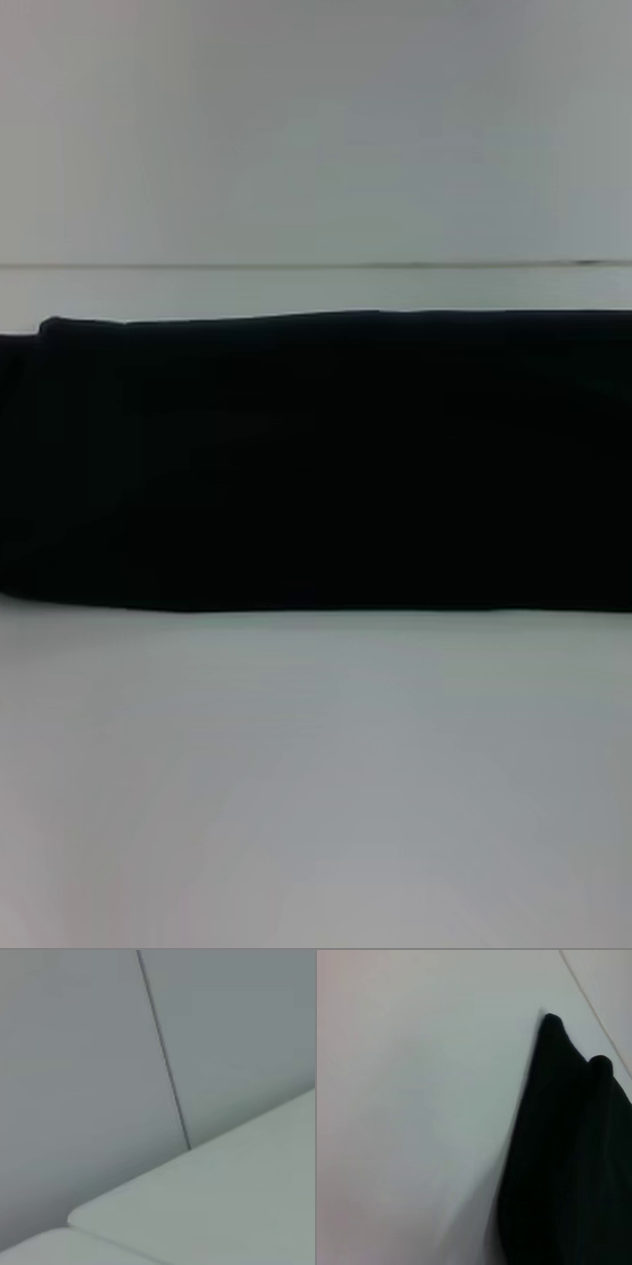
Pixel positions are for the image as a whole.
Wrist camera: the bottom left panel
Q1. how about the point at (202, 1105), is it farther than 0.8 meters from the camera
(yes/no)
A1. Yes

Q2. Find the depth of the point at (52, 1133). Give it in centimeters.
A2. Somewhere near 95.3 centimeters.

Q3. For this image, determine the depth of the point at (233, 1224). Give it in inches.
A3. The camera is 31.2 inches from the point at (233, 1224).

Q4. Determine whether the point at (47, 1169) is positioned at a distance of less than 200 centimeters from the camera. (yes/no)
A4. Yes

